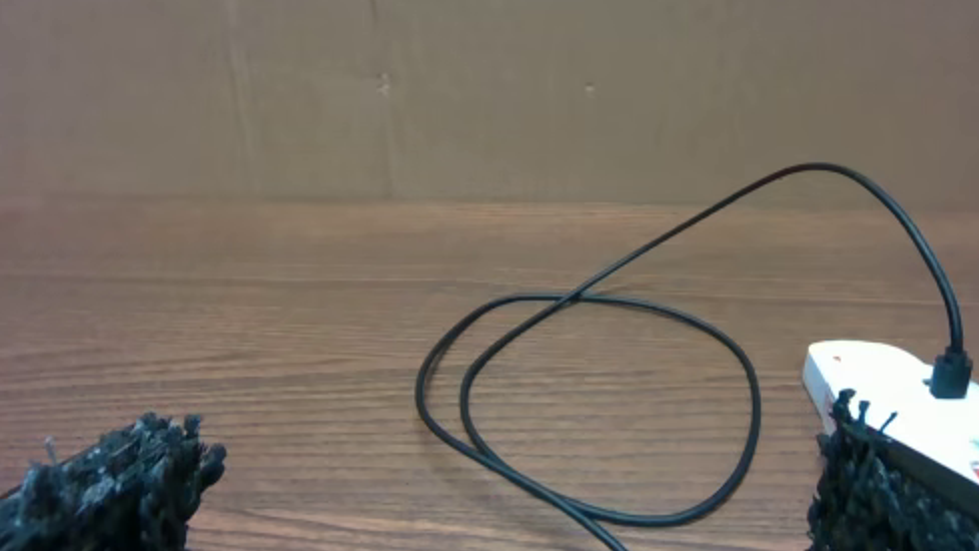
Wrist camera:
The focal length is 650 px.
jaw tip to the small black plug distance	27.6 centimetres
